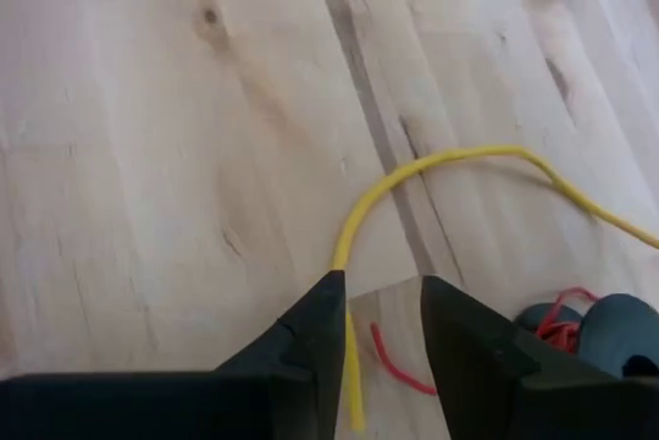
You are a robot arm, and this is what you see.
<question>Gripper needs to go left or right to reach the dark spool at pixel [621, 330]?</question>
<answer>right</answer>
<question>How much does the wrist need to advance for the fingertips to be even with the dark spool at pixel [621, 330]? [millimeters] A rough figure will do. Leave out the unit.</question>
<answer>19</answer>
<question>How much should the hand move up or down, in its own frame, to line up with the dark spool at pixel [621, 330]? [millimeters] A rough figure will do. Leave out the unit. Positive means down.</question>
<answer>27</answer>
